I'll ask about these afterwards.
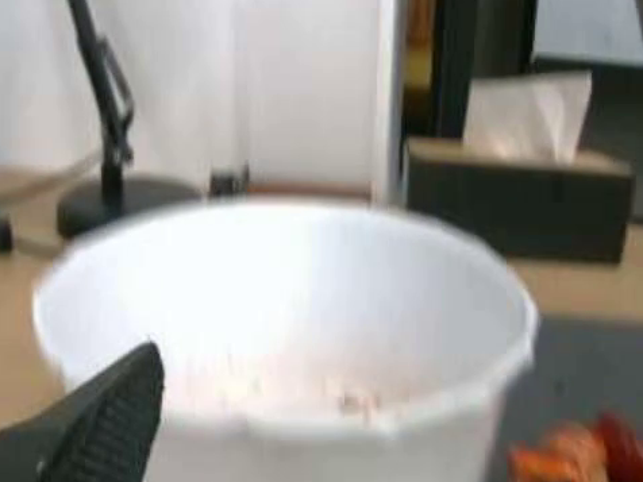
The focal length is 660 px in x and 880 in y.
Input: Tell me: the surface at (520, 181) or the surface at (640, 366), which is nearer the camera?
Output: the surface at (640, 366)
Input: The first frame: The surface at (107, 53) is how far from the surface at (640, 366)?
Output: 562 millimeters
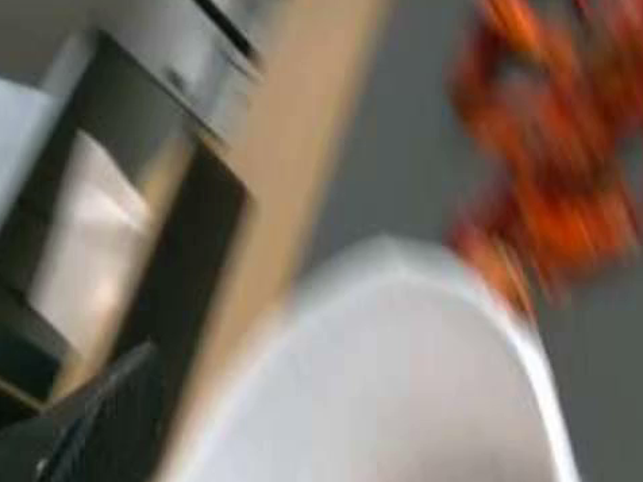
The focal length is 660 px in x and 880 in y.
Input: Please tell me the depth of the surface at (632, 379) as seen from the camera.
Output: 273 millimeters
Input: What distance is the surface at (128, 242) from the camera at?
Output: 591 millimeters
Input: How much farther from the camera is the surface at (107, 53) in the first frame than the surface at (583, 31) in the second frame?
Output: 287 millimeters
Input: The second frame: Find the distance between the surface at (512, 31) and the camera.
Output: 470 millimeters
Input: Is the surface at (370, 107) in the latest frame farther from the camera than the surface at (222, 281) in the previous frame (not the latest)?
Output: yes
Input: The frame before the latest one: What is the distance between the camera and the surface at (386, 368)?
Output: 395 millimeters
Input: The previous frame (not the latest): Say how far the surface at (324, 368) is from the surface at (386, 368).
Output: 40 millimeters
